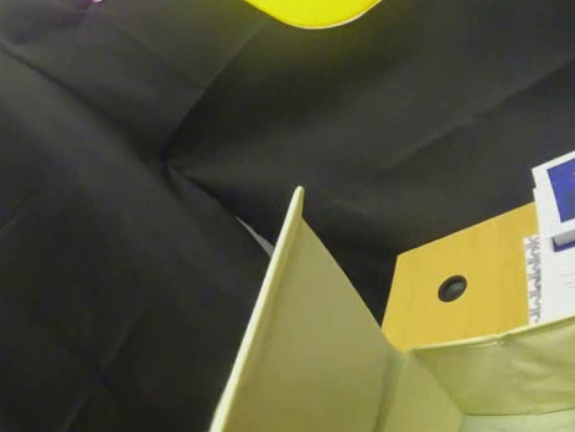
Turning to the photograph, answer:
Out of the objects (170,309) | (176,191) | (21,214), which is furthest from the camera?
(176,191)

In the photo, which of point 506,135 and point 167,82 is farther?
point 167,82

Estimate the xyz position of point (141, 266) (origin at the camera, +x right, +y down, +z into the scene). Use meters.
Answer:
(-0.317, 0.120, 0.844)

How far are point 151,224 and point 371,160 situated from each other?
515 millimetres

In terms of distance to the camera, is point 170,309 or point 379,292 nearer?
point 170,309

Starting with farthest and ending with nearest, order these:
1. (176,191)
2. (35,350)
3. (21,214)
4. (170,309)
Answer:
(176,191)
(170,309)
(21,214)
(35,350)

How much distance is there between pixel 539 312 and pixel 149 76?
0.915m

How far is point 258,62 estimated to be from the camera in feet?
2.535

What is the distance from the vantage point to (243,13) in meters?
0.700

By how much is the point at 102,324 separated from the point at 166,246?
10.43 inches

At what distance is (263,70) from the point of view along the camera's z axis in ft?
2.560

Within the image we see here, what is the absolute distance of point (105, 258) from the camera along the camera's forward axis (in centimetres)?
79.7

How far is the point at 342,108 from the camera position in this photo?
0.781 meters

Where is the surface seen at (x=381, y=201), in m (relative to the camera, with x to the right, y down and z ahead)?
(0.206, -0.043, 0.887)

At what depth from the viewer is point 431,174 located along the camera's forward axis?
2.604ft

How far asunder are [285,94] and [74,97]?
562mm

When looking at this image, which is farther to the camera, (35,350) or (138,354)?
(138,354)

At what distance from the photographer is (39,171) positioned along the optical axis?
2.580 ft

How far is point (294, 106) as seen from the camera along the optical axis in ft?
2.671

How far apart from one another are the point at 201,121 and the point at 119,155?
225 millimetres

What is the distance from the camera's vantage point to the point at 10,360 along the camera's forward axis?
56.5 centimetres

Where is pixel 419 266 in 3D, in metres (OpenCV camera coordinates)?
(0.281, 0.106, 0.828)

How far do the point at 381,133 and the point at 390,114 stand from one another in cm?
5.3
